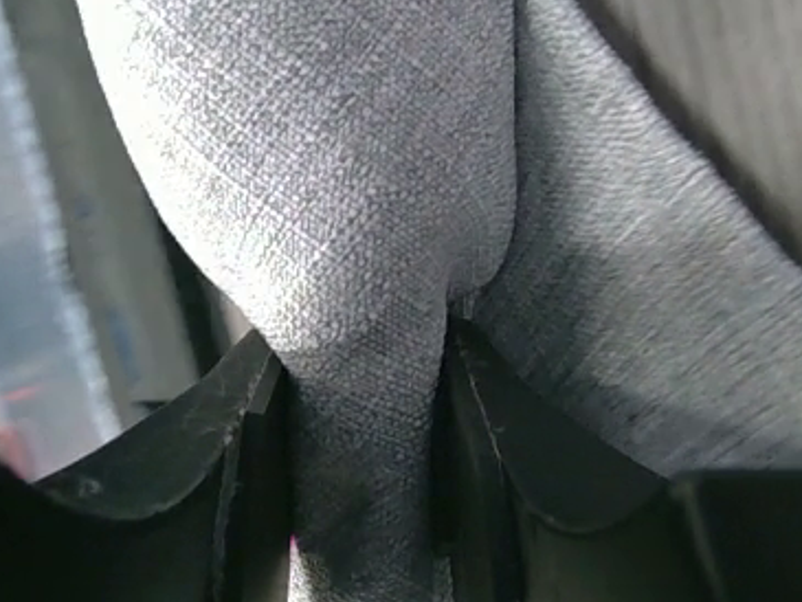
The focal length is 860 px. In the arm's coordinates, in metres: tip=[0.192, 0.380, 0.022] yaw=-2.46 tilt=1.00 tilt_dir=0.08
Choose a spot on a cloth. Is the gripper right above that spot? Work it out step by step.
Cloth: pixel (383, 128)
Where the gripper would land: (423, 317)
Offset right in the image ≈ 0.025 m (measured parallel to the ground, though from here the point appears left of the landing spot)
Offset up in the image ≈ 0.044 m
Image right, in the arm's axes = (cos(yaw), sin(yaw)) = (cos(-2.46), sin(-2.46)) = (-0.777, -0.630)
Image up, in the arm's axes = (-sin(yaw), cos(yaw)) = (0.630, -0.777)
Move = offset right × image right + offset up × image up = 0.025 × (-0.777, -0.630) + 0.044 × (0.630, -0.777) = (0.008, -0.050) m
New position = tip + move = (0.192, 0.380) + (0.008, -0.050) = (0.200, 0.330) m
Distance to move = √(0.008² + (-0.050)²) = 0.051 m
Lined up (within 0.02 m)? 0.051 ≥ 0.02, so no
